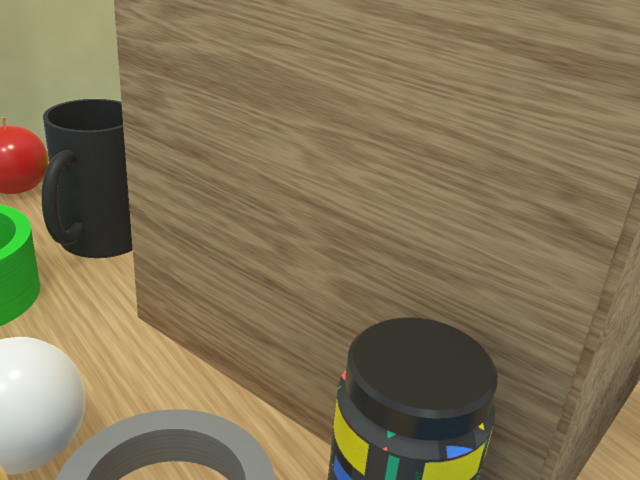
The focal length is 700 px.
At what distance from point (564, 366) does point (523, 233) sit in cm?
5.6

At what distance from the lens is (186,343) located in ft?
1.482

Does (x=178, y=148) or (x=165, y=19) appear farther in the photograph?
(x=178, y=148)

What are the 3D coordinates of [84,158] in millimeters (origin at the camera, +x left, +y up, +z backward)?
(166, 57, -496)

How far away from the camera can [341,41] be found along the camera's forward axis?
0.947 feet

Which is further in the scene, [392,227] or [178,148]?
[178,148]

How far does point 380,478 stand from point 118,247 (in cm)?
33.9

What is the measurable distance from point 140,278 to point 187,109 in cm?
14.0

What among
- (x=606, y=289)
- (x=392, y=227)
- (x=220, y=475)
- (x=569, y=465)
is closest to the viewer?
(x=606, y=289)

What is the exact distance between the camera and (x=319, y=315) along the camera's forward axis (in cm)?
35.9

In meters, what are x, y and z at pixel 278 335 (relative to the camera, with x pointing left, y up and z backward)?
(0.023, -0.053, -0.387)

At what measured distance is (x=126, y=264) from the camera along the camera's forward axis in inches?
21.04

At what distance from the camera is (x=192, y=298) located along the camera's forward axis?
428mm

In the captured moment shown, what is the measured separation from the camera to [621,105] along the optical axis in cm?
22.7

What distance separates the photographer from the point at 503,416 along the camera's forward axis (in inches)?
12.03

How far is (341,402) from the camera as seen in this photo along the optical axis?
27.5 cm

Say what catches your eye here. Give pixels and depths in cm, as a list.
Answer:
- mug (87, 178): 50.4 cm

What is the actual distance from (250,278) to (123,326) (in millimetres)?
132
